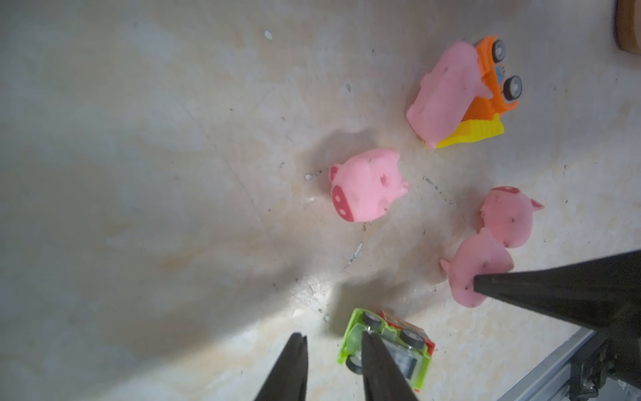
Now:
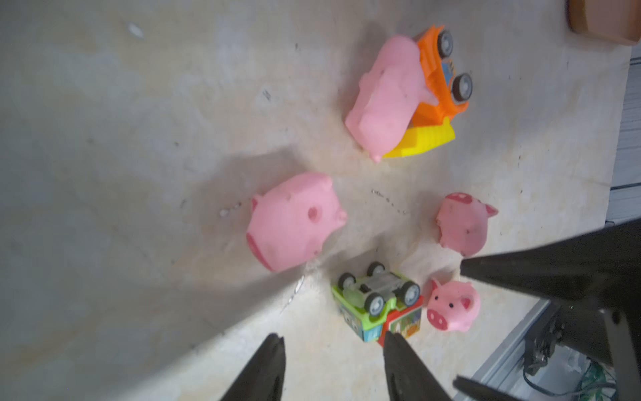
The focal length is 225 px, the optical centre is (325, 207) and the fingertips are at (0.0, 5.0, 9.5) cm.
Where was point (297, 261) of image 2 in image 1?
[371, 215]
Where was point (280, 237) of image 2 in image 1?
[361, 191]
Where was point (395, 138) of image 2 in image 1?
[453, 126]
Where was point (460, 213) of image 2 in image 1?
[506, 202]
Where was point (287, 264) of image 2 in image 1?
[365, 214]
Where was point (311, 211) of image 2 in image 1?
[383, 177]
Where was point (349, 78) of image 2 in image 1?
[411, 79]
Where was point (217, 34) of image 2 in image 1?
[319, 39]
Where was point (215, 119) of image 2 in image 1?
[310, 103]
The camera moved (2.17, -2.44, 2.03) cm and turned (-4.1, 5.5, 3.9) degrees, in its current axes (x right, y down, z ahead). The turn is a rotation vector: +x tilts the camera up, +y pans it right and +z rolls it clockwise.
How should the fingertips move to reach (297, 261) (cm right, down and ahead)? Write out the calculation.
Same point in image 1: (371, 215)
Lens distortion: small
Corrected for the turn = (371, 215) rotated by (4.1, -5.5, -3.9) degrees = (349, 197)
Parallax in y = 197 - 261 = -64 px
Pixels from centre = 197 - 207 = -10 px
Depth = (focal length · move down - pixels from centre · move ahead) / parallax = (225 · (-2.44) - (-10) · 2.03) / (-64) = (-549 - (-20.3)) / (-64) = -528.7 / (-64) = 8.3 cm
Right of the camera = (x - centre x) · depth / focal length = (297 - 325) · 8.3 / 225 = -1.0 cm
Down from the camera = (y - centre y) · depth / focal length = (261 - 207) · 8.3 / 225 = 2.0 cm
From the fingertips = (right, down, depth) - fingertips = (-1.0, 2.0, 8.3) - (0.0, 5.0, 9.5) = (-1.0, -3.0, -1.2) cm
Between the fingers? no
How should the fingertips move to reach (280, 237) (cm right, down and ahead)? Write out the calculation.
Same point in image 1: (361, 191)
Lens distortion: small
Corrected for the turn = (361, 191) rotated by (4.1, -5.5, -3.9) degrees = (338, 173)
Parallax in y = 173 - 237 = -64 px
Pixels from centre = 173 - 207 = -34 px
Depth = (focal length · move down - pixels from centre · move ahead) / parallax = (225 · (-2.44) - (-34) · 2.03) / (-64) = (-549 - (-69.02)) / (-64) = -479.98 / (-64) = 7.5 cm
Right of the camera = (x - centre x) · depth / focal length = (280 - 325) · 7.5 / 225 = -1.5 cm
Down from the camera = (y - centre y) · depth / focal length = (237 - 207) · 7.5 / 225 = 1.0 cm
From the fingertips = (right, down, depth) - fingertips = (-1.5, 1.0, 7.5) - (0.0, 5.0, 9.5) = (-1.5, -4.0, -2.0) cm
Between the fingers? no
